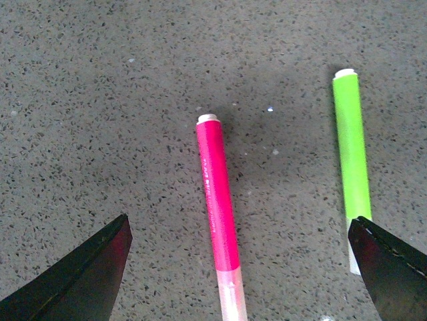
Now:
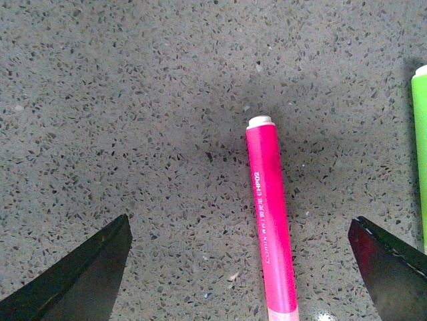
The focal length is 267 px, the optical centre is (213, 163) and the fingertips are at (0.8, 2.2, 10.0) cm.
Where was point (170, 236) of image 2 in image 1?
[137, 213]
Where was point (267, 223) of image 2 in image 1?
[213, 203]
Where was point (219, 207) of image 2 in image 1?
[176, 189]
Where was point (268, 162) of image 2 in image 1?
[214, 152]
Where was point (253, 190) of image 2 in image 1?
[203, 176]
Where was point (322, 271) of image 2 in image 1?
[263, 240]
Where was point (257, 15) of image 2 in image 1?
[206, 33]
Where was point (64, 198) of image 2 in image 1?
[51, 185]
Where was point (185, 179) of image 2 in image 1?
[148, 167]
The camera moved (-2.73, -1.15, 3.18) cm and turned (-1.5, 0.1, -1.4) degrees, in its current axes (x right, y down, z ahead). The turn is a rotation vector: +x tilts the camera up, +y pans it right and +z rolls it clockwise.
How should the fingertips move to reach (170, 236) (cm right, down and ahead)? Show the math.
Same point in image 1: (137, 213)
Lens distortion: small
Corrected for the turn = (137, 213) rotated by (1.5, -0.1, 1.4) degrees = (136, 204)
Disparity in x = 136 - 170 = -34 px
Pixels from centre = 136 - 213 = -77 px
Depth = (focal length * move right - pixels from centre * move ahead) / disparity = (267 * (-2.73) - (-77) * 3.18) / (-34) = (-728.91 - (-244.86)) / (-34) = -484.05 / (-34) = 14.2 cm
Right of the camera = (x - centre x) * depth / focal length = (170 - 213) * 14.2 / 267 = -2.3 cm
Down from the camera = (y - centre y) * depth / focal length = (236 - 163) * 14.2 / 267 = 3.9 cm
Offset = (right, down, depth) - fingertips = (-2.3, 3.9, 14.2) - (0.8, 2.2, 10.0) = (-3.1, 1.7, 4.2) cm
Between the fingers? no
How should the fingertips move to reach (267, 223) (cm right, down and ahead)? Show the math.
Same point in image 1: (213, 203)
Lens distortion: small
Corrected for the turn = (213, 203) rotated by (1.5, -0.1, 1.4) degrees = (212, 196)
Disparity in x = 212 - 267 = -55 px
Pixels from centre = 212 - 213 = -1 px
Depth = (focal length * move right - pixels from centre * move ahead) / disparity = (267 * (-2.73) - (-1) * 3.18) / (-55) = (-728.91 - (-3.18)) / (-55) = -725.73 / (-55) = 13.2 cm
Right of the camera = (x - centre x) * depth / focal length = (267 - 213) * 13.2 / 267 = 2.7 cm
Down from the camera = (y - centre y) * depth / focal length = (223 - 163) * 13.2 / 267 = 3.0 cm
Offset = (right, down, depth) - fingertips = (2.7, 3.0, 13.2) - (0.8, 2.2, 10.0) = (1.9, 0.8, 3.2) cm
Between the fingers? no
